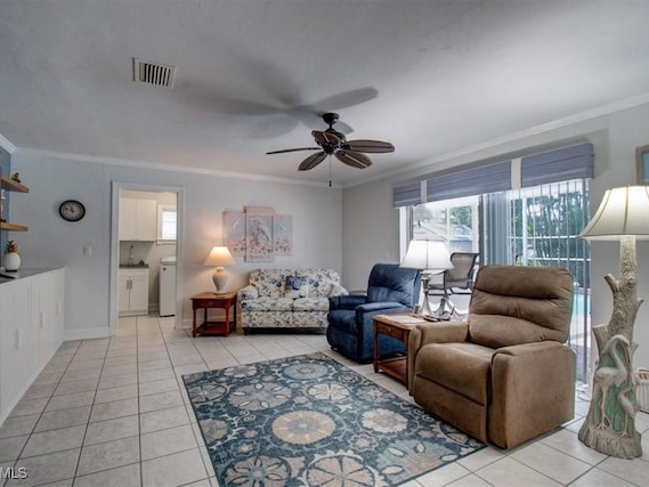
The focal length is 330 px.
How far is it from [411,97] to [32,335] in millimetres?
3744

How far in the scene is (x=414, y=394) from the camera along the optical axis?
8.11 ft

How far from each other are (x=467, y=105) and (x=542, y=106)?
24.3 inches

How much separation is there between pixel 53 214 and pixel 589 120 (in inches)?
228

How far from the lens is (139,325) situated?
16.0 feet

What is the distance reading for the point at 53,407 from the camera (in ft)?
7.69

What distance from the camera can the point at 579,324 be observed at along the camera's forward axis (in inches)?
118

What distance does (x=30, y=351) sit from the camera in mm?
2681

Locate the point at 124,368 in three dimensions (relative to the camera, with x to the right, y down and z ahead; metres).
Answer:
(-1.96, 1.23, 3.14)

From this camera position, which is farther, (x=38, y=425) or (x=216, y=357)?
(x=216, y=357)

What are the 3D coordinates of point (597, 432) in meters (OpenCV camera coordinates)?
(1.62, 1.13, 2.01)

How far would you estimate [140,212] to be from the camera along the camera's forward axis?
567 centimetres

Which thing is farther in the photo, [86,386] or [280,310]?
[280,310]

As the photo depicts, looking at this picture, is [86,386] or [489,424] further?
[86,386]

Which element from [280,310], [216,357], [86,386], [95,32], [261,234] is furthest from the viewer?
[261,234]

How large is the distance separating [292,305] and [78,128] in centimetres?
309

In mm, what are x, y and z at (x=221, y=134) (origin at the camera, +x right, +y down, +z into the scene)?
(-1057, -1122, 3327)

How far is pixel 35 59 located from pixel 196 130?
1334 millimetres

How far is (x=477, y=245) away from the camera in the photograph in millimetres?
3967

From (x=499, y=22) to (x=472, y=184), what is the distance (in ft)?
7.19

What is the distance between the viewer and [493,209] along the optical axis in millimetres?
3701

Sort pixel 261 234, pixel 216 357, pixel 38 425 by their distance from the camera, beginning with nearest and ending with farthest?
pixel 38 425 → pixel 216 357 → pixel 261 234

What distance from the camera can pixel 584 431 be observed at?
6.80 ft
